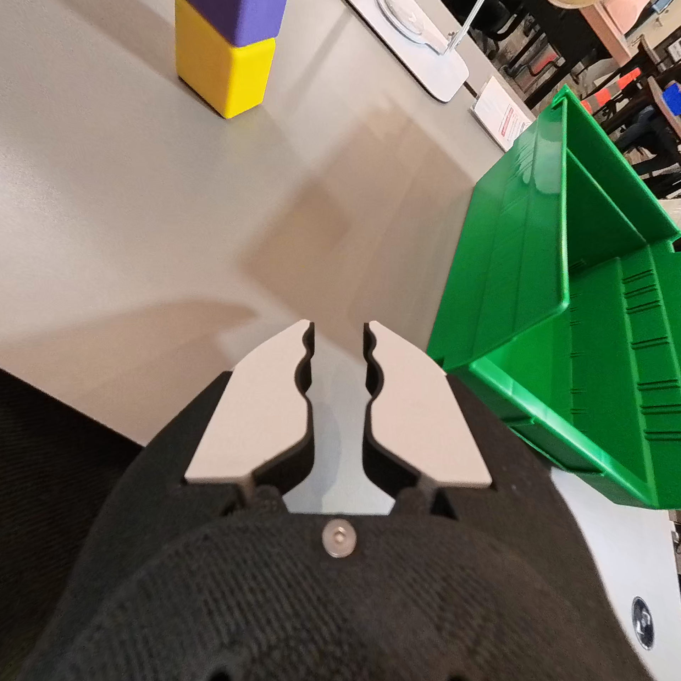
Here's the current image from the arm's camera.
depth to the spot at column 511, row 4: 148.3 cm.
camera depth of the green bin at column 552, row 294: 13.2 cm.
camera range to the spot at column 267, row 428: 7.5 cm.
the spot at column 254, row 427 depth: 7.6 cm.
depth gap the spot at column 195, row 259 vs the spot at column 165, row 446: 8.8 cm.
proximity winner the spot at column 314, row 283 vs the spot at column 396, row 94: The spot at column 314, row 283.
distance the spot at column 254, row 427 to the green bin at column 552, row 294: 14.0 cm.
